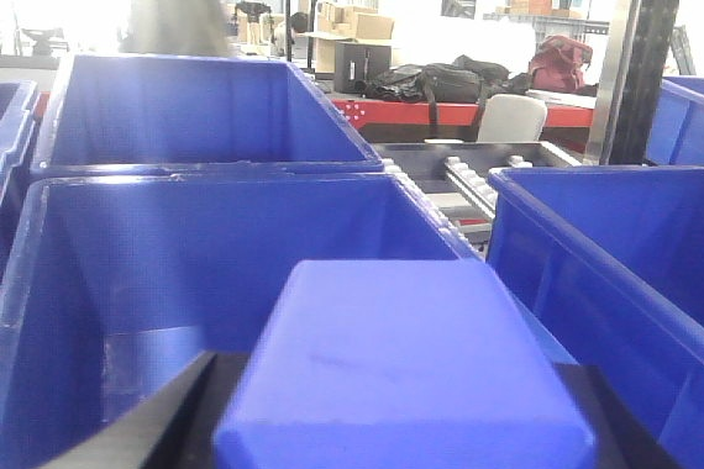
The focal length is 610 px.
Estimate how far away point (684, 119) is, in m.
1.252
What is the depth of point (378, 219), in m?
0.672
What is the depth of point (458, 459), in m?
0.069
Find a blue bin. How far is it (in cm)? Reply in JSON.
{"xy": [125, 114], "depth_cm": 99.5}
